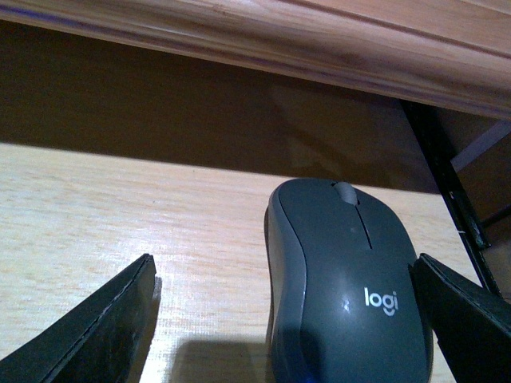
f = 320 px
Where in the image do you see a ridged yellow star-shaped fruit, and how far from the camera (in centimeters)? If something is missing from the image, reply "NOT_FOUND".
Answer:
NOT_FOUND
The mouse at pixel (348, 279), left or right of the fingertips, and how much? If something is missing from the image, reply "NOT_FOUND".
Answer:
Right by 2.1 centimetres.
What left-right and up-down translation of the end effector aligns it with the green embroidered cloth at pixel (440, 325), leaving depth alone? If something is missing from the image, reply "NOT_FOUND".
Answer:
NOT_FOUND
